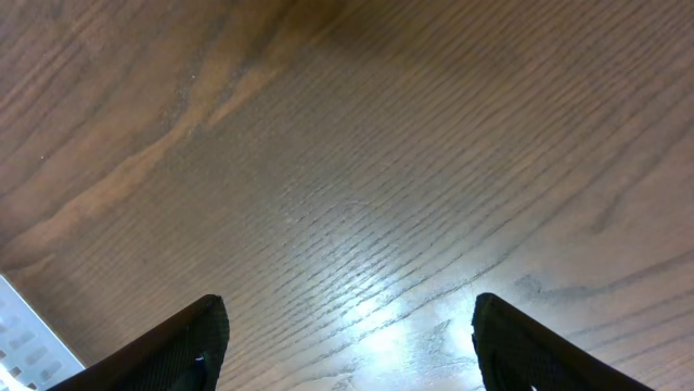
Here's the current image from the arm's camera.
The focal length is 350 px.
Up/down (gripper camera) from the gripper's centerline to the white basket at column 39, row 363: Down.
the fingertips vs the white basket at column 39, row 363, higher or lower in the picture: Higher.
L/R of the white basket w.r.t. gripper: Left.
